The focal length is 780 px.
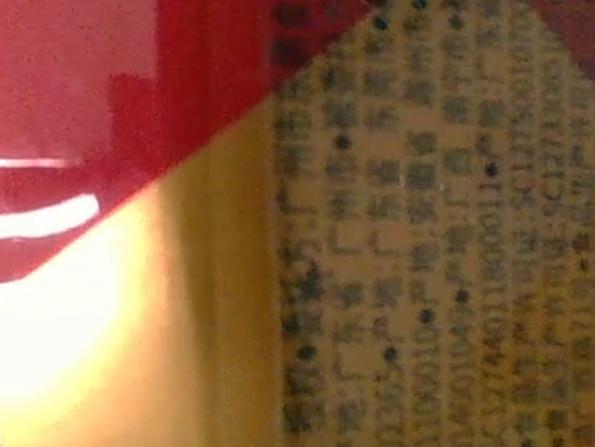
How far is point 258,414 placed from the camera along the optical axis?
50mm

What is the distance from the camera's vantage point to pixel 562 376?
2.34 inches

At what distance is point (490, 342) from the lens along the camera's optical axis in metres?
0.057

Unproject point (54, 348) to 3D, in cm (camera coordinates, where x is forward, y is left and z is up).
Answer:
(4.9, 1.5, -0.8)

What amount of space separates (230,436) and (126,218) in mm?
15

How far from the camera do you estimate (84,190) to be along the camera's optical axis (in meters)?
0.048

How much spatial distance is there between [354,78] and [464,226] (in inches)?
0.50

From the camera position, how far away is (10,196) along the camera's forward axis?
4.8cm

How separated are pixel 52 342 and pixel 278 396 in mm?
15

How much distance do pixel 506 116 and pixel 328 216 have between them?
0.048 feet

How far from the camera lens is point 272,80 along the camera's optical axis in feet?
0.160

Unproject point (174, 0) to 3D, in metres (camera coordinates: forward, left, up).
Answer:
(0.046, 0.007, 0.013)

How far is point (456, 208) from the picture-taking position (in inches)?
2.15

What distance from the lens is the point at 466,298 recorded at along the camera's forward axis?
0.055m

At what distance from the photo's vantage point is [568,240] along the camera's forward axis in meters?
0.059

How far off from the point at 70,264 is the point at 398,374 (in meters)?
0.023

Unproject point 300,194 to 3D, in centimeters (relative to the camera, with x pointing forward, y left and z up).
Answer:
(5.0, 0.0, 0.2)
